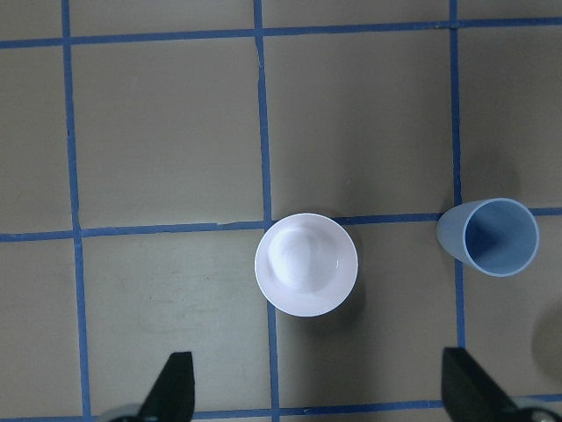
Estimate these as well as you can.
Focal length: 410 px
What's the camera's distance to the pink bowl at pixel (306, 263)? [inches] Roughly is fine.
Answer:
20
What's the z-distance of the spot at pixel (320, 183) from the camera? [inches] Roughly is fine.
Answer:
20
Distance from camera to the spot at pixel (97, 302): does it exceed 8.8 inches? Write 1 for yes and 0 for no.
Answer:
1
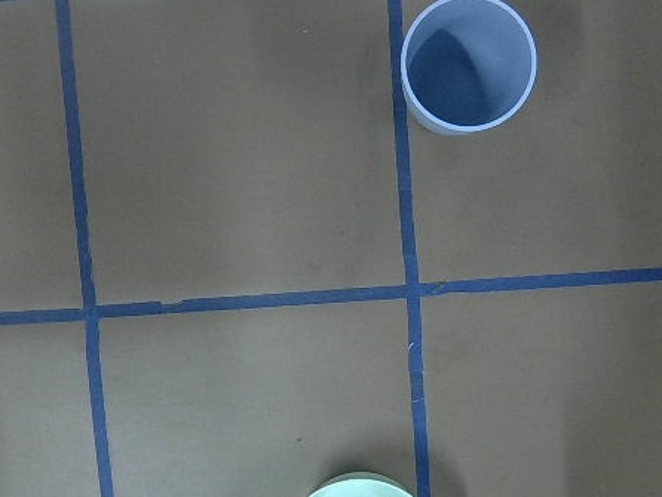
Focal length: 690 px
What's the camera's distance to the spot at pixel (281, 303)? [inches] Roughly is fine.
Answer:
21
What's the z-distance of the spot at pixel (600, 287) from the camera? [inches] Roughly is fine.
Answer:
20
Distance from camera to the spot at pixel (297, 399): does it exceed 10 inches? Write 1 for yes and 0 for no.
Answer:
1
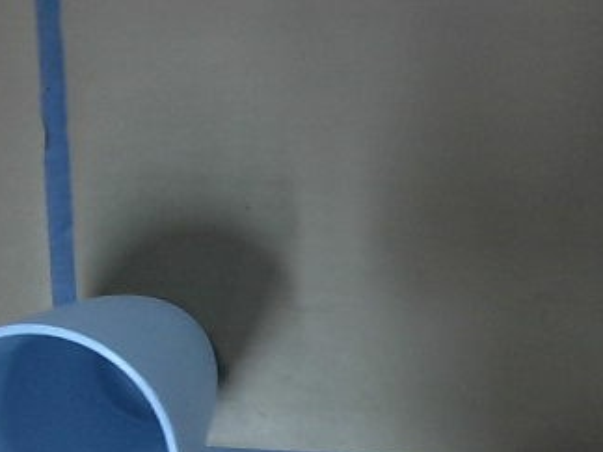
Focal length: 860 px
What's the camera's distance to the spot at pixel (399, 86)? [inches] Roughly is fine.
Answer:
11
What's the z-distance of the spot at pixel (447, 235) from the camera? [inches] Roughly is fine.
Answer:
11
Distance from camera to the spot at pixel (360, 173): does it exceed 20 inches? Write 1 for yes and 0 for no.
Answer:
0
